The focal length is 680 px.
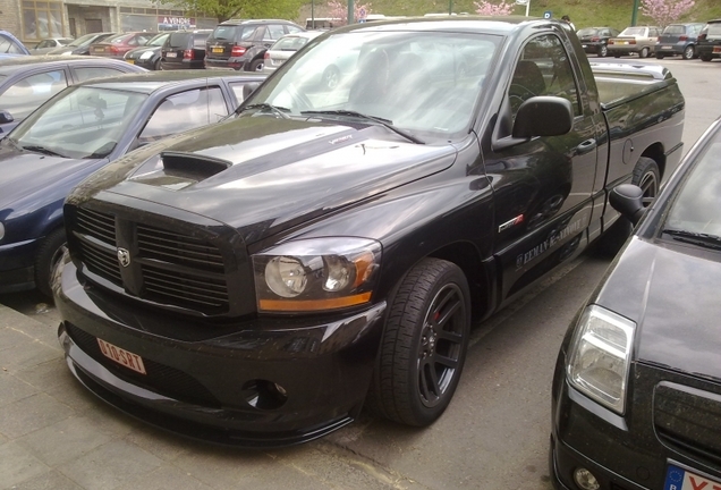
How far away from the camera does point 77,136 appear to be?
5.33 m

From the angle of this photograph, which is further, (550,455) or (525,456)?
(525,456)

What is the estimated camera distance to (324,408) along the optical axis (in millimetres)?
2748

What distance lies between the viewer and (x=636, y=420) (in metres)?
2.19

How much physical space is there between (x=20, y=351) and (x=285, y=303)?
6.69 feet

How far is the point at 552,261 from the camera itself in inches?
167

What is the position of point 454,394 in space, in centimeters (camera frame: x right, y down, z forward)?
(48, 76, 350)

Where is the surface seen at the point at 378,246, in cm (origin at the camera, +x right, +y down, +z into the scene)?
(7, 1, 277)

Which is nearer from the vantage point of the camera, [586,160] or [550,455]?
[550,455]

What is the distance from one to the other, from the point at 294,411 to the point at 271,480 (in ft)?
1.06

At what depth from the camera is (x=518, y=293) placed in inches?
155

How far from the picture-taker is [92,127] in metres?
5.40

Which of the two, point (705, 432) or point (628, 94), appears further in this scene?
point (628, 94)

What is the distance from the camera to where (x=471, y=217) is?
10.8ft

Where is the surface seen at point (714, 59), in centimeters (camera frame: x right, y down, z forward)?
(1586, -830, 3052)

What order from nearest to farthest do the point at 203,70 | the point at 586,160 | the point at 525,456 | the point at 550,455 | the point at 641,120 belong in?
the point at 550,455, the point at 525,456, the point at 586,160, the point at 641,120, the point at 203,70

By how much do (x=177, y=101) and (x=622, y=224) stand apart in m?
3.84

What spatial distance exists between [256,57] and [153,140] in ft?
47.8

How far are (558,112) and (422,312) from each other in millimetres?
1380

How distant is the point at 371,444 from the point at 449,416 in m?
0.46

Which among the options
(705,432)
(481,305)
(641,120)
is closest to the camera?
(705,432)

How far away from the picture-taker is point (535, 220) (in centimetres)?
388

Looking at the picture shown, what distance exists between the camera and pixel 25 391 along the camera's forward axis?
11.2 ft
